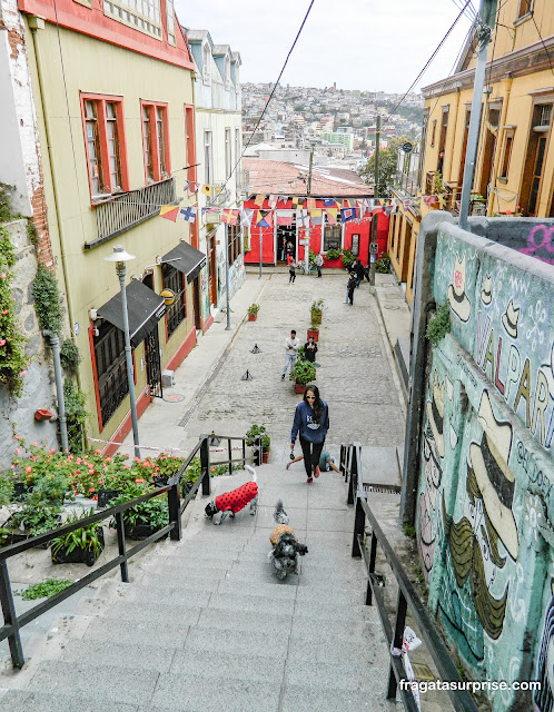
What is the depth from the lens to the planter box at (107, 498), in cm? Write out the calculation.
Opposite edges: (97, 493), (120, 493)
Real size across the view ≈ 25.8 cm
Apparent size = 120 − 97 = 23 px
Focal length ≈ 560 px
Distance = focal length × real size ÷ apparent size = 560 × 25.8 ÷ 23 = 628.2 cm
